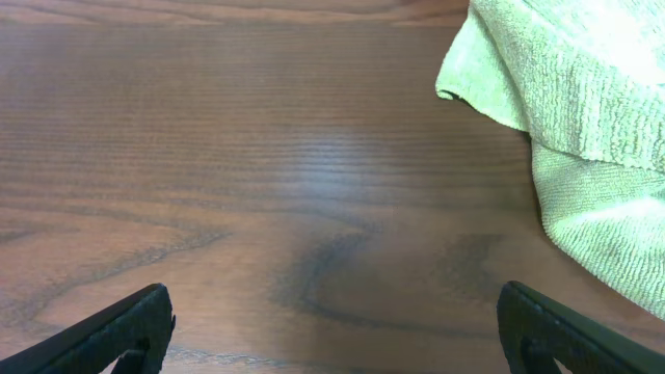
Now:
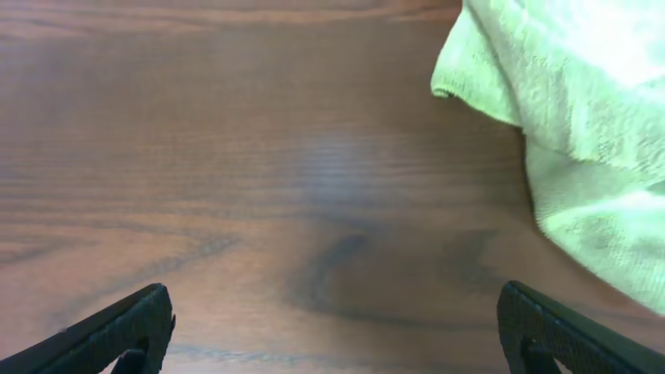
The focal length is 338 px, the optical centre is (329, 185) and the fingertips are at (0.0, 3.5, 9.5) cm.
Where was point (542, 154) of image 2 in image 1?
[550, 156]
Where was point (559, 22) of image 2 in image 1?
[569, 22]
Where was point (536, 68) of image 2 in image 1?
[545, 68]
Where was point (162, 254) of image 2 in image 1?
[147, 244]
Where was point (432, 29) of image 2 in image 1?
[437, 34]
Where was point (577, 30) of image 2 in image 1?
[586, 30]
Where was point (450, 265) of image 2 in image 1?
[451, 269]
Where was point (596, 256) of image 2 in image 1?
[607, 263]
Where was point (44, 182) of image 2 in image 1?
[26, 165]
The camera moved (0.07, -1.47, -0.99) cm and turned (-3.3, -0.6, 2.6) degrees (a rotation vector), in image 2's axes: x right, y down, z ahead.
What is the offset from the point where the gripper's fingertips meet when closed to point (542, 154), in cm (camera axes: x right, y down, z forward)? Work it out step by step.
Match in image 1: (550, 156)
Lens distortion: small
Corrected for the turn = (550, 156) rotated by (3.3, 0.6, -2.6) degrees = (555, 126)
Parallax in y = 126 - 154 = -28 px
Pixels from centre = 126 - 185 = -59 px
Depth = (focal length * move down - pixels from centre * move ahead) / parallax = (338 * (-1.47) - (-59) * (-0.99)) / (-28) = (-496.86 - 58.41) / (-28) = -555.27 / (-28) = 19.8 cm
Right of the camera = (x - centre x) * depth / focal length = (542 - 329) * 19.8 / 338 = 12.5 cm
Down from the camera = (y - centre y) * depth / focal length = (154 - 185) * 19.8 / 338 = -1.8 cm
Offset = (right, down, depth) - fingertips = (12.5, -1.8, 19.8) - (0.0, 3.5, 9.5) = (12.5, -5.3, 10.3) cm
Between the fingers? no
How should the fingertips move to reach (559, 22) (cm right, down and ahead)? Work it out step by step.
Match in image 1: (569, 22)
Lens distortion: small
Corrected for the turn = (569, 22) rotated by (3.3, 0.6, -2.6) degrees = (574, -15)
Parallax in y = -15 - 22 = -37 px
Pixels from centre = -15 - 185 = -200 px
Depth = (focal length * move down - pixels from centre * move ahead) / parallax = (338 * (-1.47) - (-200) * (-0.99)) / (-37) = (-496.86 - 198) / (-37) = -694.86 / (-37) = 18.8 cm
Right of the camera ≈ 13.0 cm
Down from the camera ≈ -9.2 cm
Offset = (right, down, depth) - fingertips = (13.0, -9.2, 18.8) - (0.0, 3.5, 9.5) = (13.0, -12.7, 9.3) cm
Between the fingers? no
